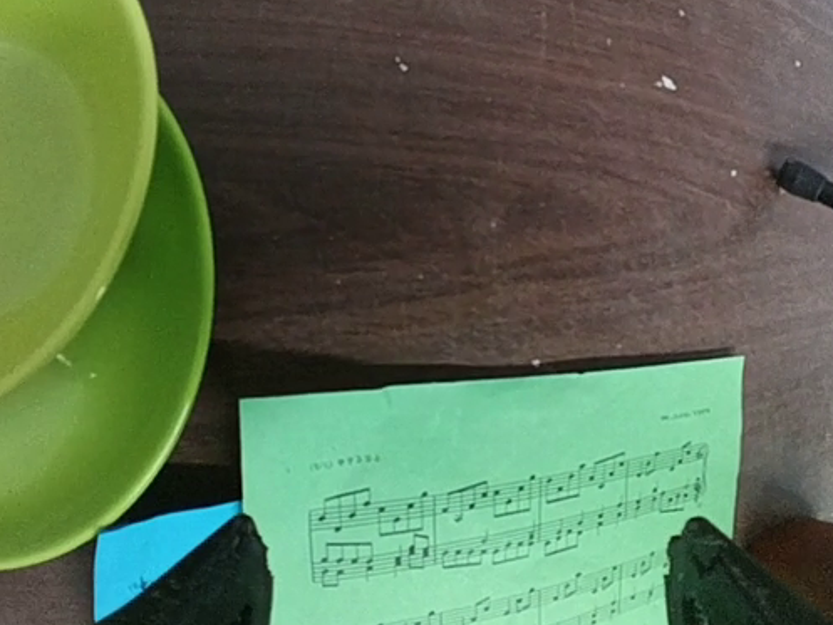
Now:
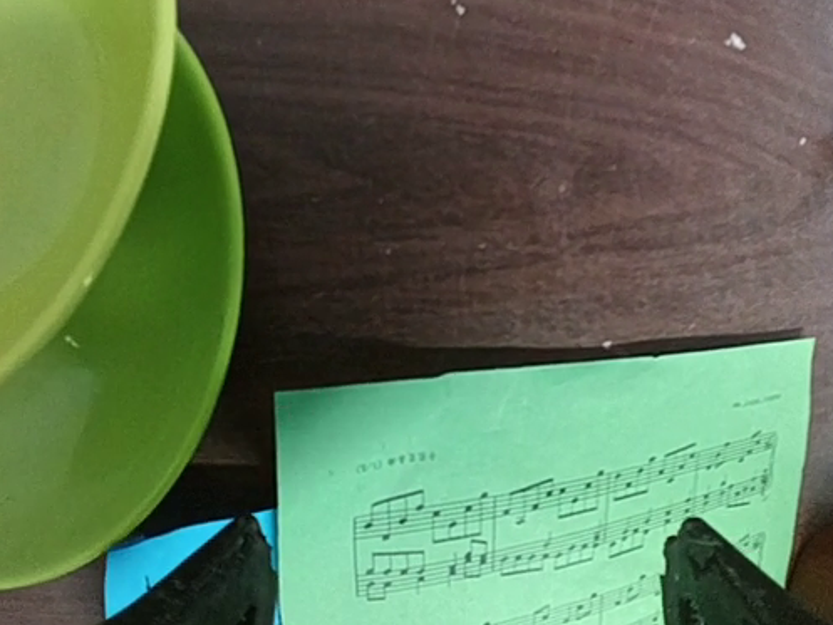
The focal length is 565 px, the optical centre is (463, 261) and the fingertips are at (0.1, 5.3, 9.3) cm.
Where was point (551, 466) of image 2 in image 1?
[486, 470]
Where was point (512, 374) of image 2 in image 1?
[446, 388]
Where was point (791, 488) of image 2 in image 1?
[727, 496]
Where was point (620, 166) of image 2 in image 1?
[549, 203]
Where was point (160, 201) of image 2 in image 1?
[142, 239]
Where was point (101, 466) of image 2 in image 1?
[90, 464]
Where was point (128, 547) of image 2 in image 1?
[113, 532]
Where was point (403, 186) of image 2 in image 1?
[351, 225]
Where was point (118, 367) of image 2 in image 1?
[103, 381]
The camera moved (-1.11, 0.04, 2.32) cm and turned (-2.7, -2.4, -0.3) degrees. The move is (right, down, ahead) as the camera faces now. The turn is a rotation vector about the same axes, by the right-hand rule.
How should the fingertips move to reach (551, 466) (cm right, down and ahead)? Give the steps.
Match in image 1: (486, 470)
Lens distortion: too large to triangulate
Estimated depth: about 15.5 cm
Right of the camera: about 2.6 cm
Down from the camera: about 5.9 cm
Offset = (right, down, depth) - fingertips = (2.6, 5.9, 15.5) - (0.1, 5.3, 9.3) = (2.5, 0.6, 6.2) cm
Between the fingers? no
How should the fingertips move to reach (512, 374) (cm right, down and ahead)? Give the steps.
Match in image 1: (446, 388)
Lens distortion: small
Without the rotation = (446, 388) rotated by (2.7, 2.4, 0.3) degrees = (469, 360)
Disparity in x = 469 - 512 = -43 px
Pixels from centre = 469 - 463 = 6 px
Depth = (focal length * move right - pixels from centre * move ahead) / disparity = (565 * (-1.11) - 6 * 2.32) / (-43) = (-627.15 - 13.92) / (-43) = -641.07 / (-43) = 14.9 cm
Right of the camera = (x - centre x) * depth / focal length = (512 - 463) * 14.9 / 565 = 1.3 cm
Down from the camera = (y - centre y) * depth / focal length = (374 - 261) * 14.9 / 565 = 3.0 cm
Offset = (right, down, depth) - fingertips = (1.3, 3.0, 14.9) - (0.1, 5.3, 9.3) = (1.2, -2.3, 5.6) cm
Between the fingers? no
